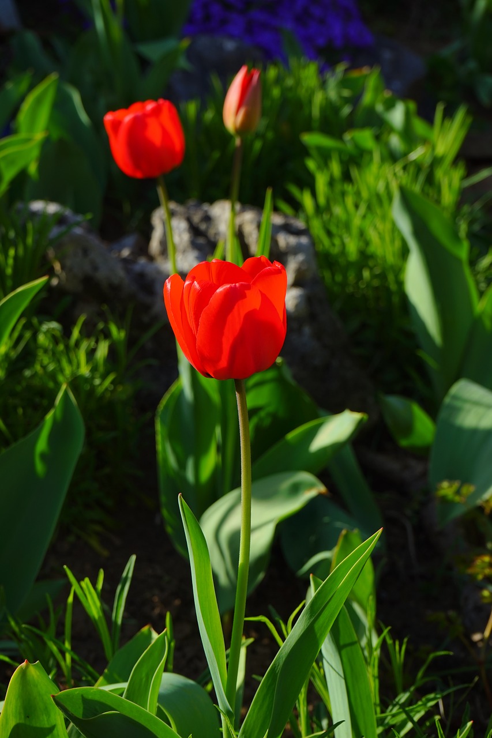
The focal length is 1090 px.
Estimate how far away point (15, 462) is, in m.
0.727
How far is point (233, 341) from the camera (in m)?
0.514
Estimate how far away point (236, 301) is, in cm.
51.0
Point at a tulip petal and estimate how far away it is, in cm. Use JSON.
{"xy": [181, 320], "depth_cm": 52.2}
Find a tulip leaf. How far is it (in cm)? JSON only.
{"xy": [206, 603], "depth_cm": 56.9}
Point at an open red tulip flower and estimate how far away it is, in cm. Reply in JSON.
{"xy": [229, 315], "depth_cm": 51.1}
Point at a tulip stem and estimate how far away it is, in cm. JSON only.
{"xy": [243, 543], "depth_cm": 55.6}
